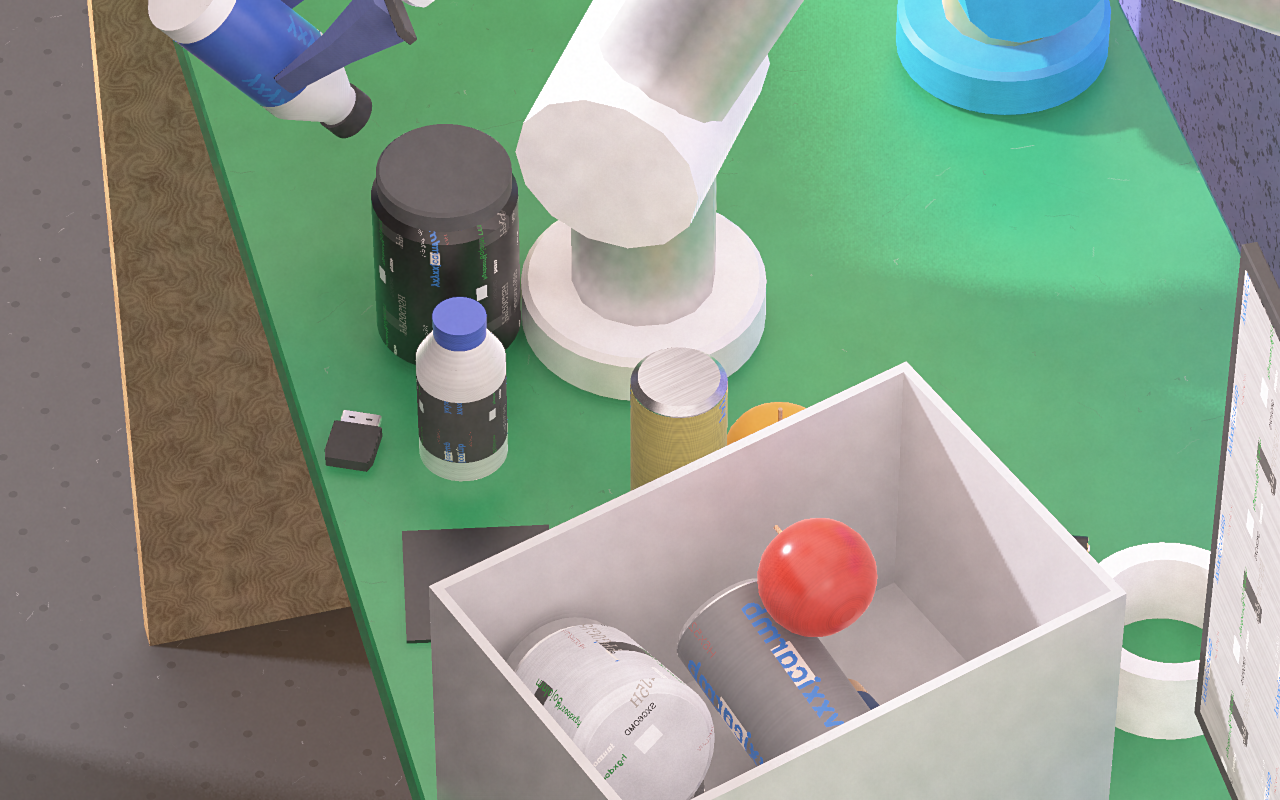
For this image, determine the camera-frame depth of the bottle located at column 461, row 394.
3.3 metres

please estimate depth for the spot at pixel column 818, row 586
3.1 metres

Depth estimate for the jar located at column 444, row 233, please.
3.3 metres

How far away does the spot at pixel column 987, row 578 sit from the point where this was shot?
3.2 metres

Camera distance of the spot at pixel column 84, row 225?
4.7 metres

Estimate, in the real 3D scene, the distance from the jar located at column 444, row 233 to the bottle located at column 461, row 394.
0.1 metres

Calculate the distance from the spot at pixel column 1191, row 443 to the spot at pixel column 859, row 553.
0.4 metres

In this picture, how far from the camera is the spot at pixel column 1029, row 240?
3.5 metres

